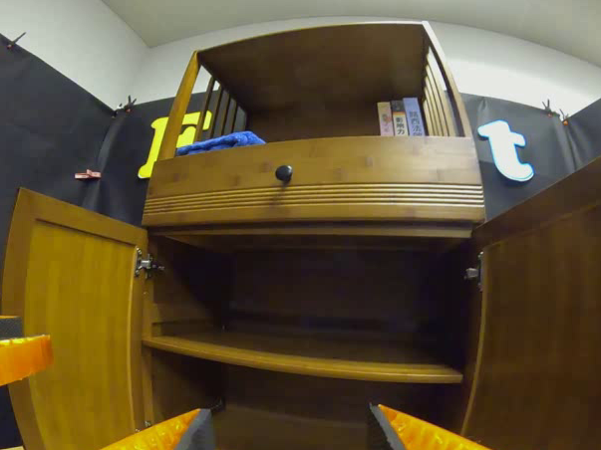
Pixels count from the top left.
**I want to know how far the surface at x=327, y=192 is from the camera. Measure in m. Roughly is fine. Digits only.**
0.47

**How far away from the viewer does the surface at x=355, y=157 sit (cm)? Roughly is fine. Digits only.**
48

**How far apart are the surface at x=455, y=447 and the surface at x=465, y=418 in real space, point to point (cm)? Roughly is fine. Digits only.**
35

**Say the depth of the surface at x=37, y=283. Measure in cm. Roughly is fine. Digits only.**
30

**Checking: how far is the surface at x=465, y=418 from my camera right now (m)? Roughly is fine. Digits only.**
0.31

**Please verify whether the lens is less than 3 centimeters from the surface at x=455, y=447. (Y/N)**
N

